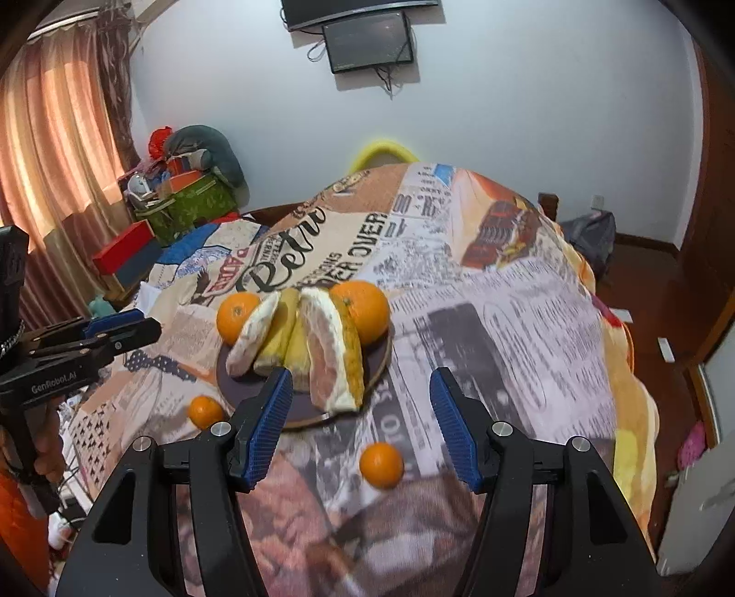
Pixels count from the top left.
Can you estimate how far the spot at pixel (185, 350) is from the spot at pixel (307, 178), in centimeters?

142.5 cm.

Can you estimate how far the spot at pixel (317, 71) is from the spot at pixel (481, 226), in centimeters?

127.3 cm.

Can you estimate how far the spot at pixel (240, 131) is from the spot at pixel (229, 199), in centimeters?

44.8 cm.

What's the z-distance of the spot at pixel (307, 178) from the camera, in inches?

59.2 in.

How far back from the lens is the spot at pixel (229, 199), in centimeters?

159.6 cm.

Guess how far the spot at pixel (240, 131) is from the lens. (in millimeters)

1347 mm.

